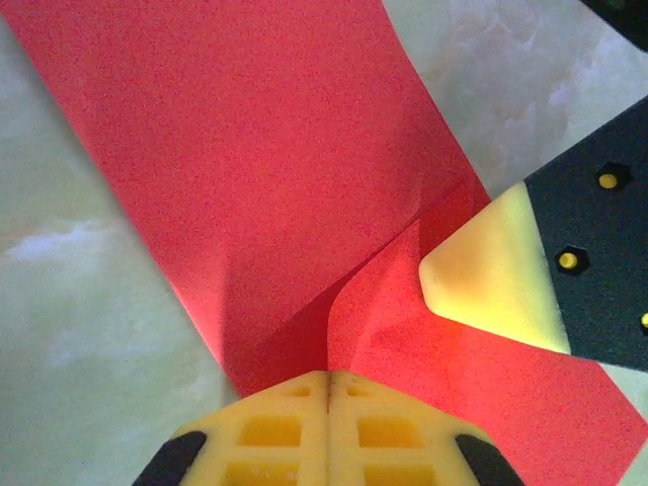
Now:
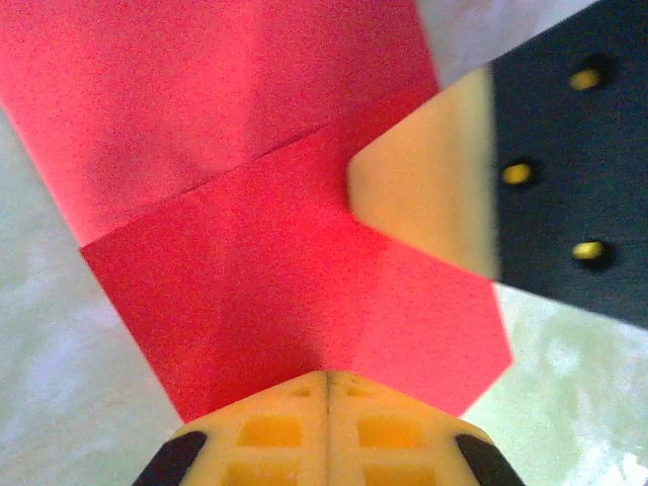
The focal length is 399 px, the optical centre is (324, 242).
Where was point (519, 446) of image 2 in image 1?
out of view
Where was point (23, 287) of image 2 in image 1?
[192, 385]
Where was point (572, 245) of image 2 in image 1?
[640, 314]
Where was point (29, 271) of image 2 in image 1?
[196, 372]
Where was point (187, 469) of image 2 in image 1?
on the gripper
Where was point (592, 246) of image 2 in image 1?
out of view
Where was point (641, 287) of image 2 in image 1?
out of view
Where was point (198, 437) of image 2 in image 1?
on the gripper
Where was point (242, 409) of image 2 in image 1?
on the gripper
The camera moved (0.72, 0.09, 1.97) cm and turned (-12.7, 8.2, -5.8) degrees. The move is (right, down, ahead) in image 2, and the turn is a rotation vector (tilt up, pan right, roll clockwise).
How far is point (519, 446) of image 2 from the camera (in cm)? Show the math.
Same point in image 1: out of view, so can't triangulate
Depth: about 14.6 cm
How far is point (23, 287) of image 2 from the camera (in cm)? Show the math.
Same point in image 1: (192, 385)
Lens distortion: small
With the camera's turn undone = (192, 385) rotated by (12.7, -8.2, 5.8) degrees = (124, 280)
Disparity in x = 124 - 23 = 101 px
Pixels from centre = 124 - 324 = -200 px
Depth = (focal length * move right - pixels from centre * move ahead) / disparity = (399 * 0.72 - (-200) * 1.97) / 101 = (287.28 - (-394)) / 101 = 681.28 / 101 = 6.7 cm
